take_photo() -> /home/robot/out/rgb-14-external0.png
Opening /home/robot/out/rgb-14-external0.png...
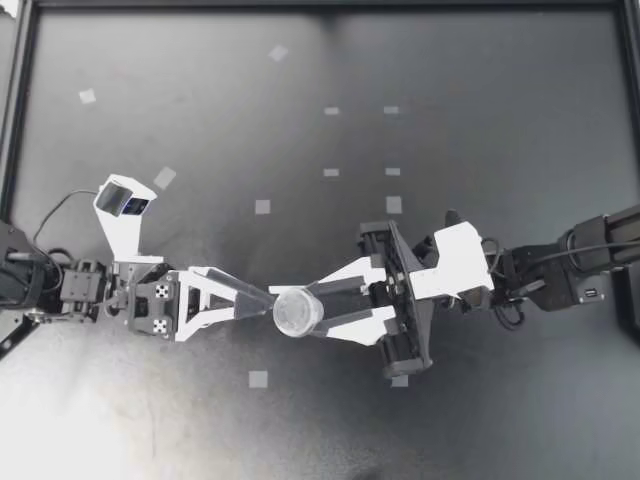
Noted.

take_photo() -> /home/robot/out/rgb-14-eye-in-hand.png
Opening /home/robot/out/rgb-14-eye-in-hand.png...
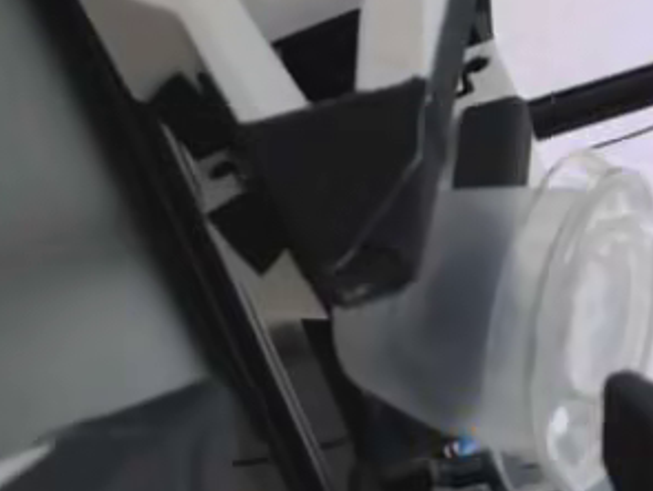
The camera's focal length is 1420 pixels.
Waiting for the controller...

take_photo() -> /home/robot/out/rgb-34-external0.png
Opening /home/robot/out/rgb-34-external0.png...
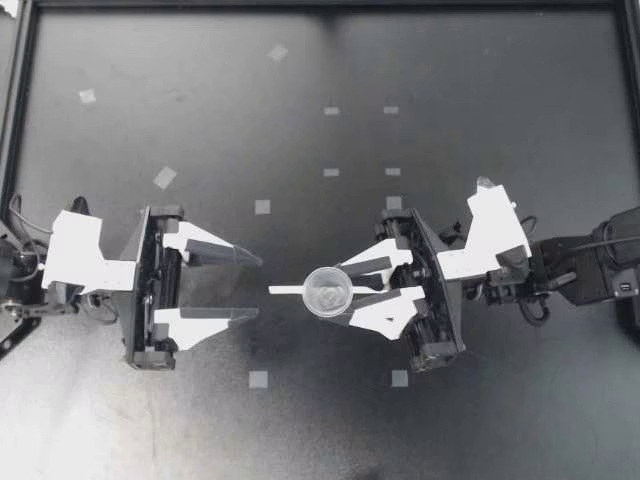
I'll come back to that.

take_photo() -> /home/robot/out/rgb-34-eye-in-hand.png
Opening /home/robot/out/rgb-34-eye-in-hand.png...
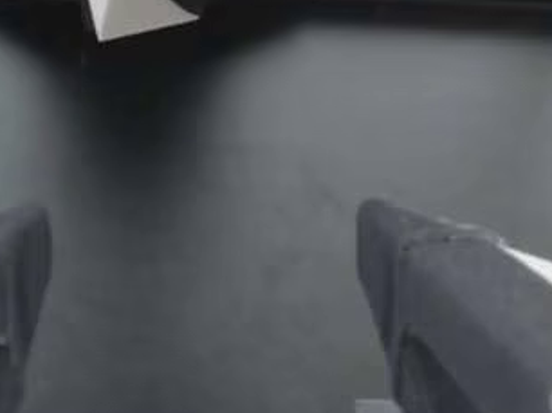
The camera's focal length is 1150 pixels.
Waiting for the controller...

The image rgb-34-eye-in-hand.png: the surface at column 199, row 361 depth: 40 cm.
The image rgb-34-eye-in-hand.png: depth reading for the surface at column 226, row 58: 57 cm.
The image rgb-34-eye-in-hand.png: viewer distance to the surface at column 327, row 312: 42 cm.
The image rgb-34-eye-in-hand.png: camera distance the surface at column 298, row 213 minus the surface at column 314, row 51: -11 cm.
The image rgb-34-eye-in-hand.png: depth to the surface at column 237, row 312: 42 cm.
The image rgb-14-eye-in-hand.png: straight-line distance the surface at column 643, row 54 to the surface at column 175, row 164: 34 cm.
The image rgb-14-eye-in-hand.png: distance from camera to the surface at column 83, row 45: 62 cm.
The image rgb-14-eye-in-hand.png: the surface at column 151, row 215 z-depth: 63 cm.
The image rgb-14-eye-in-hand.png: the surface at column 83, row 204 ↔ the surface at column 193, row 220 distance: 10 cm.
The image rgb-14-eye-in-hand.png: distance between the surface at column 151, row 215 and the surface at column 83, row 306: 11 cm.
